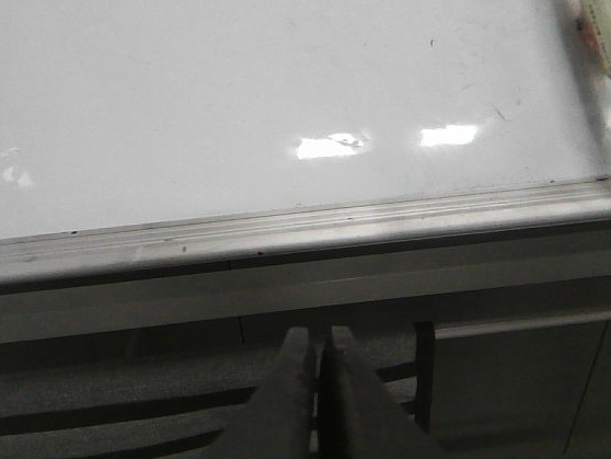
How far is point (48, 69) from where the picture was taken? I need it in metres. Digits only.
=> 0.244
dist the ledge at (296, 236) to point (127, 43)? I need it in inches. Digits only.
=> 4.5
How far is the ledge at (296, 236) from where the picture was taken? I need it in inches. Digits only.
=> 9.9
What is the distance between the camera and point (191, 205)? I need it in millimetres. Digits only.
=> 252
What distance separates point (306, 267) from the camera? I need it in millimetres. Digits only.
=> 262
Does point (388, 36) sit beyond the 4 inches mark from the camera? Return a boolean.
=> True
